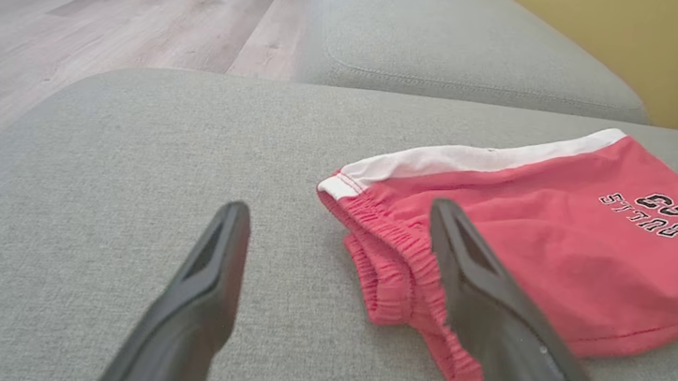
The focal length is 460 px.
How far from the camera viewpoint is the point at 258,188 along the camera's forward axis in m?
0.32

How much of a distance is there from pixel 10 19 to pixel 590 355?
1953mm

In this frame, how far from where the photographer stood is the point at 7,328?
21.4 centimetres

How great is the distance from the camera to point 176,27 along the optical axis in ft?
5.61

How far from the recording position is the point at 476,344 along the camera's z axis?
0.273 feet

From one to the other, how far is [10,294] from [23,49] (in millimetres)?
1471

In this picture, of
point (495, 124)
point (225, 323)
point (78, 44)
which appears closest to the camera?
point (225, 323)

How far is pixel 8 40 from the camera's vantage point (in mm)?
1402

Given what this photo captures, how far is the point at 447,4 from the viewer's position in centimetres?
96.5

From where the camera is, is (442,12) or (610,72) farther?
(442,12)

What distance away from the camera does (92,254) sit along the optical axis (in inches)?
10.03

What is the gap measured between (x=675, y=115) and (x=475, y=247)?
849 millimetres

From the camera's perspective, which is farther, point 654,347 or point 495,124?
point 495,124

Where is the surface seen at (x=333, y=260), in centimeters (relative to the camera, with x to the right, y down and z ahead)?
(-0.3, 4.1, 27.1)

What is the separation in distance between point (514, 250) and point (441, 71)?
1.659ft

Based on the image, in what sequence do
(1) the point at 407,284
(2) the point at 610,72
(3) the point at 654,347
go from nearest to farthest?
(1) the point at 407,284
(3) the point at 654,347
(2) the point at 610,72

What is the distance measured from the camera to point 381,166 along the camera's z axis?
10.66 inches

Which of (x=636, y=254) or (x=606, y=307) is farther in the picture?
(x=636, y=254)

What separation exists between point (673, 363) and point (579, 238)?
83mm

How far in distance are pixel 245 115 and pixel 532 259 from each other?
0.896 feet

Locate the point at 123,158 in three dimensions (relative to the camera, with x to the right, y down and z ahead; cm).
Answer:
(-15.8, -2.4, 33.3)

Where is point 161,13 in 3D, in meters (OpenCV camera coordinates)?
(-0.723, -0.726, 1.833)

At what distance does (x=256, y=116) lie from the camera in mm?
409
